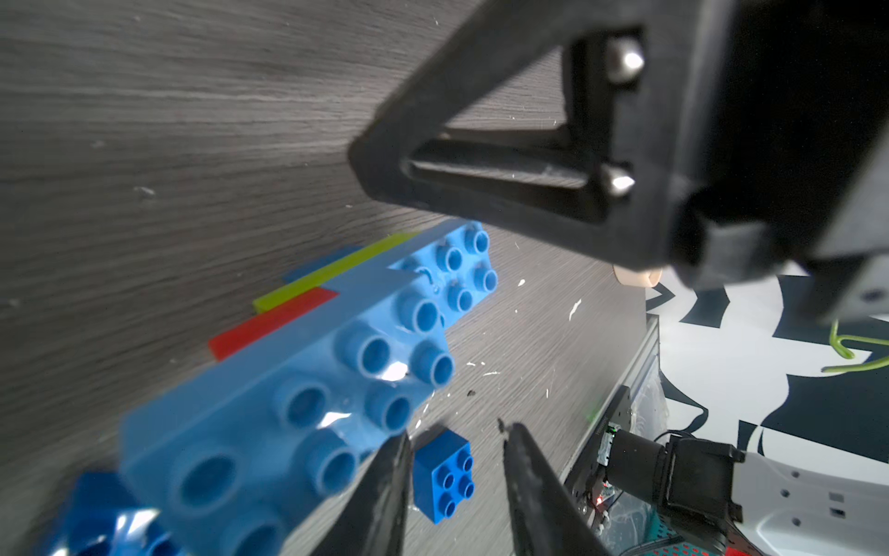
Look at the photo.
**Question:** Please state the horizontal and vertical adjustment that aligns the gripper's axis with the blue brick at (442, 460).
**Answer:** Left 0.6 cm and down 8.4 cm.

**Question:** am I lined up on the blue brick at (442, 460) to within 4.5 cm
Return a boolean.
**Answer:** false

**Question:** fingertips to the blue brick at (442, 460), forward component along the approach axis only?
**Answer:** About 5.0 cm.

